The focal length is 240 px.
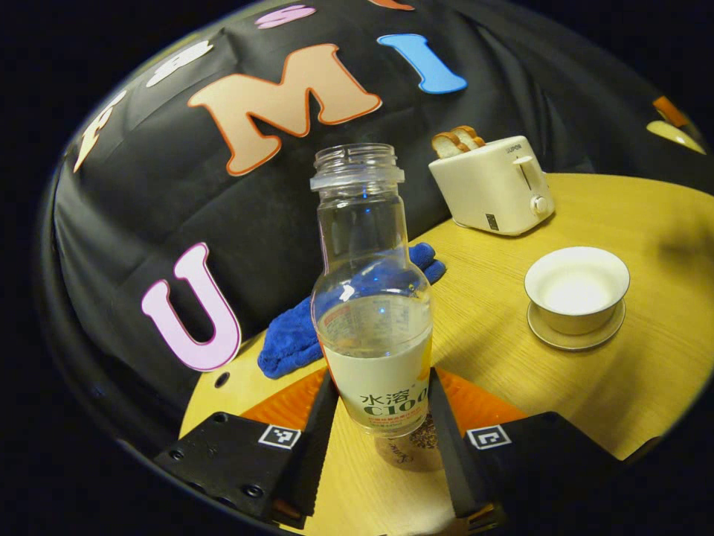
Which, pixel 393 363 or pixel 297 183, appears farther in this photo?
pixel 297 183

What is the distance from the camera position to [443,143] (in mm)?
329

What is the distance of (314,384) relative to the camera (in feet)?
0.385

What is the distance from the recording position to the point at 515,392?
12.3 cm

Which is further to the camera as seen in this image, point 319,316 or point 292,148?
point 292,148

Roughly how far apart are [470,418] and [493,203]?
311 mm

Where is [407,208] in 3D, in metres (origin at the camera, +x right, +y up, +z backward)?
(0.111, 0.151, -0.507)

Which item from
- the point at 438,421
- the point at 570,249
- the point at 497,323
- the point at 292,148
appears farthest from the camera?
the point at 292,148

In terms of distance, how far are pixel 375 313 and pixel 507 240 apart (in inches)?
12.59

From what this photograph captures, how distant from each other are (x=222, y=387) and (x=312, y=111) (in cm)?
63.6

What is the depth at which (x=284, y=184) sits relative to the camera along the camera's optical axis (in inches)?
16.89

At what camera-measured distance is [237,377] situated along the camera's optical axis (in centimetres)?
36.1

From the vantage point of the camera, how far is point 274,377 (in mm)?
293

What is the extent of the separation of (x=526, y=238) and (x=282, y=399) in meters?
0.364

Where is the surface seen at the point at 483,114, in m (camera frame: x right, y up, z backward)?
(0.281, 0.420, -0.391)

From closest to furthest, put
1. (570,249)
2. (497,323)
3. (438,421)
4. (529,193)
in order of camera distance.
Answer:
(438,421) → (570,249) → (497,323) → (529,193)

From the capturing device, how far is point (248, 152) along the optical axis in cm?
38.4

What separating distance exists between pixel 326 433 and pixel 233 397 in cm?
32.4

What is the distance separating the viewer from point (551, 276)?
0.502 feet

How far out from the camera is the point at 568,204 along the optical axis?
0.950 feet

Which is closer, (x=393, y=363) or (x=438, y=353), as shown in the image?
(x=393, y=363)

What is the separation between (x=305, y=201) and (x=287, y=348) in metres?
0.310

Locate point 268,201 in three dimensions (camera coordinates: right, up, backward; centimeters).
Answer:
(-17.9, 14.8, -43.3)
